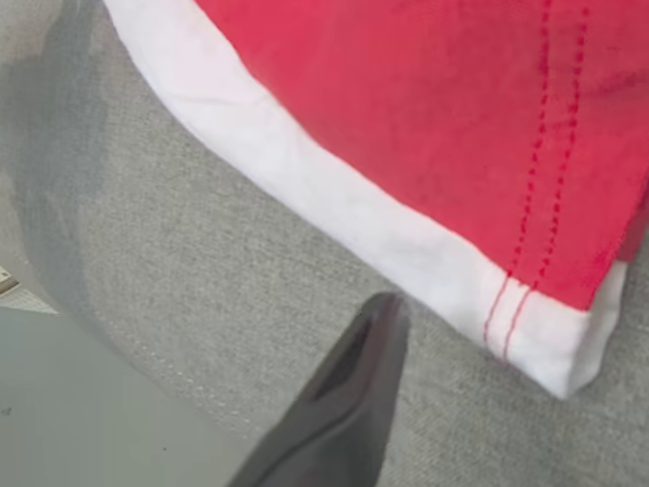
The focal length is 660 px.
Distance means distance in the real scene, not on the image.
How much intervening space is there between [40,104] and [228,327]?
18.7 centimetres

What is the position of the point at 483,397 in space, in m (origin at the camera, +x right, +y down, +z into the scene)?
(0.026, 0.026, 0.110)

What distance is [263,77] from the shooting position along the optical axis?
178mm

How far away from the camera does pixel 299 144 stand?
0.160 meters

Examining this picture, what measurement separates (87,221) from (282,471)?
19.5cm

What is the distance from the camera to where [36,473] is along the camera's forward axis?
0.989 metres

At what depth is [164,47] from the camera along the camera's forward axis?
0.208 metres

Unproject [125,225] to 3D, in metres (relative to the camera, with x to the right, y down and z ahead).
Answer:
(-0.059, -0.006, 0.232)

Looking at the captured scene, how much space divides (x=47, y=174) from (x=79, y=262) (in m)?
0.060

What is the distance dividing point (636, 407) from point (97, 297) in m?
0.186

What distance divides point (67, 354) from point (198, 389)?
36.00 inches

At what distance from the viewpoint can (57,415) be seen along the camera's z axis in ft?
3.270

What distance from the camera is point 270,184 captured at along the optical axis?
16.6 centimetres

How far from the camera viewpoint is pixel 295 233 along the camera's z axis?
0.162 meters

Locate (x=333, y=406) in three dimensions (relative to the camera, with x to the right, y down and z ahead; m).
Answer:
(0.001, 0.020, 0.084)

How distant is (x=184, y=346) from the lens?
0.189 m

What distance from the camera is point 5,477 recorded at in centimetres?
104.7
